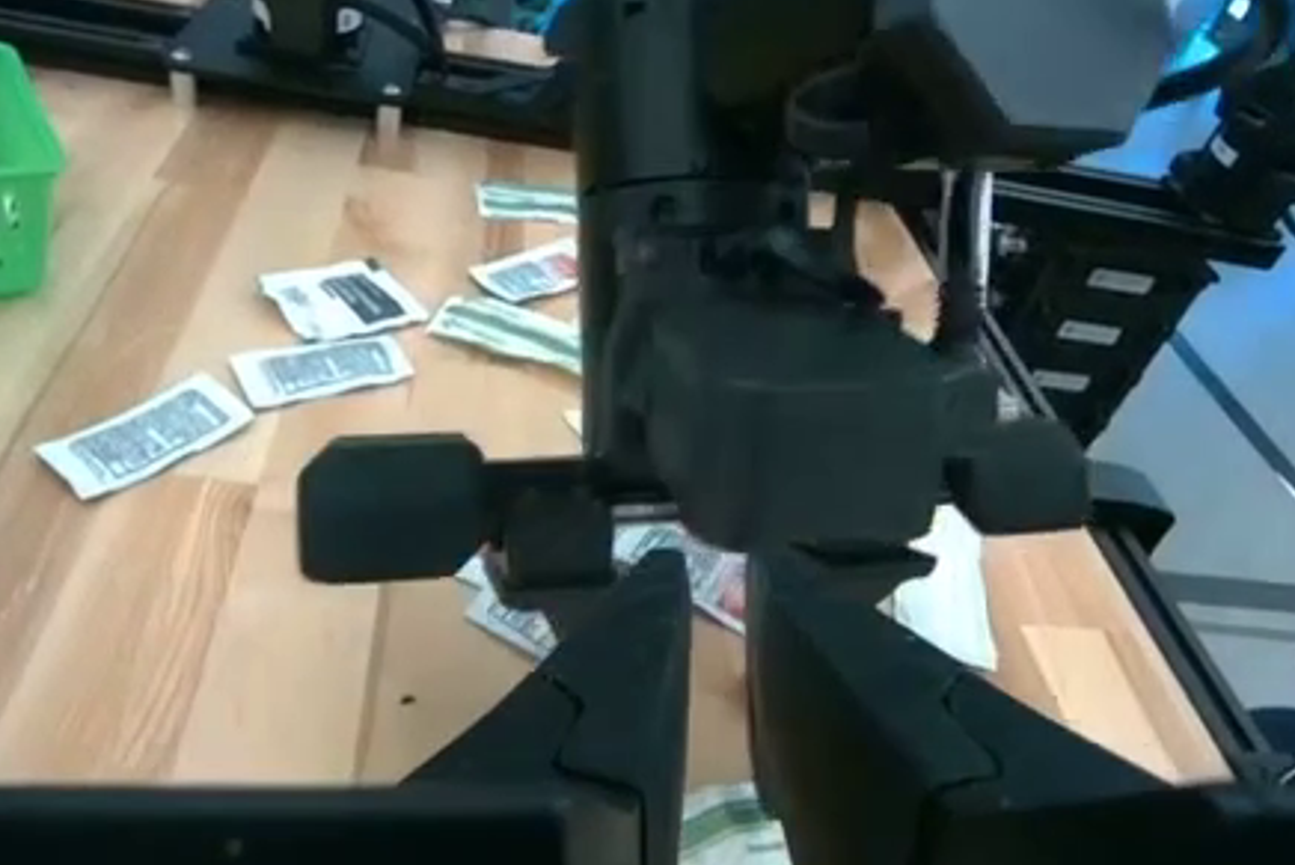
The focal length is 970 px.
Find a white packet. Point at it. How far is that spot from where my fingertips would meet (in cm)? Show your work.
Where the fingertips would meet: at (725, 599), depth ~ 11.0 cm
White packet: at (132, 447), depth ~ 31.8 cm
Ahead = object depth - fingertip depth = 31.8 - 11.0 = 20.8 cm
Right of the fingertips ~ -17.8 cm
Down from the fingertips ~ -1.4 cm
Total distance = sqrt(ahead**2 + right**2 + down**2) = sqrt(20.8**2 + (-17.8)**2 + (-1.4)**2) = 27.4 cm
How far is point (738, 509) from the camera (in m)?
0.158
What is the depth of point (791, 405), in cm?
15.5
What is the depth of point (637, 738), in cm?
6.4
